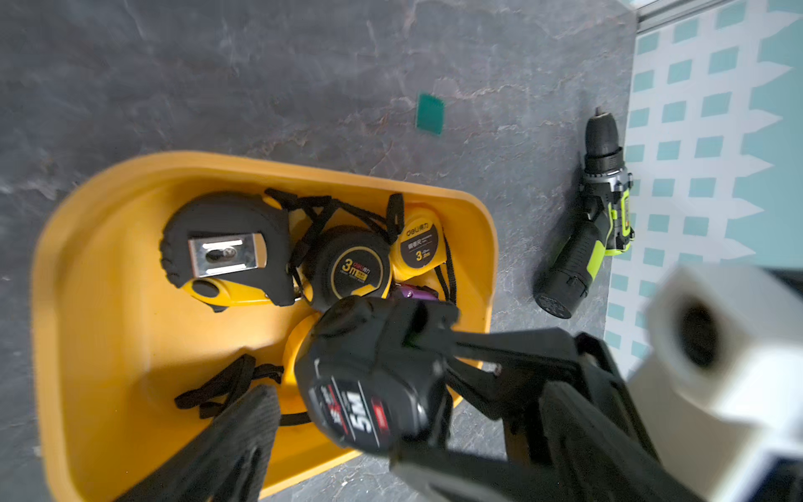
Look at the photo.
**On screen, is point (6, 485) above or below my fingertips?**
Below.

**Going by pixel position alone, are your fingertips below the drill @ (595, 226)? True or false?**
True.

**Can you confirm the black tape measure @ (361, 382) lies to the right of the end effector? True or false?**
False.

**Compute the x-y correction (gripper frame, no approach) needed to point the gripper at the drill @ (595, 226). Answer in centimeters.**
26 cm to the right, then 6 cm down.

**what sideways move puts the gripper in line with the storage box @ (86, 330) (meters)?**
0.13 m to the left.

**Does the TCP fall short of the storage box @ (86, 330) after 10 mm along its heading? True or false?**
True.

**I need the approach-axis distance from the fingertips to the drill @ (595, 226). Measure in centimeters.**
28 cm.

